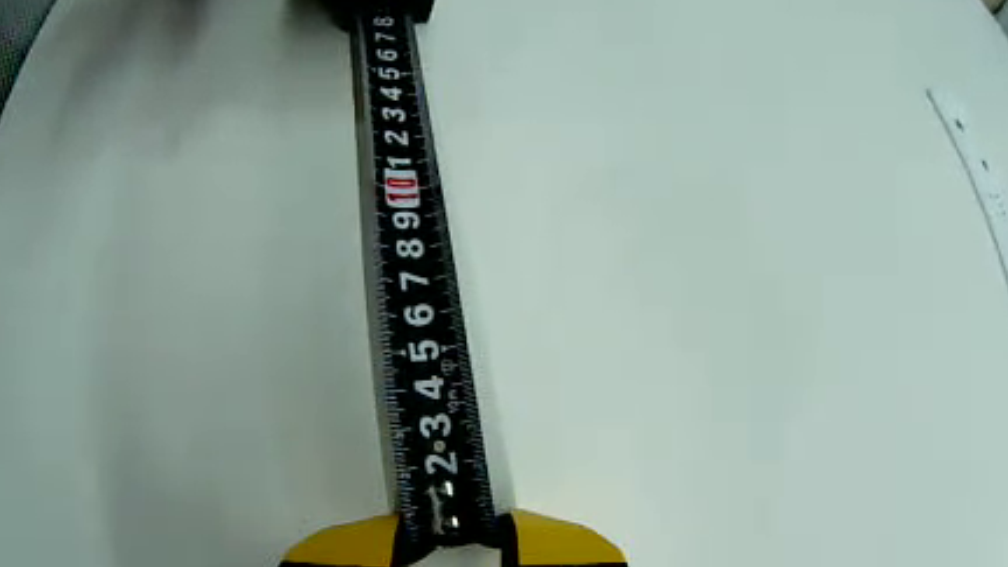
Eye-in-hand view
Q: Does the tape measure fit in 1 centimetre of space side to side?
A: No
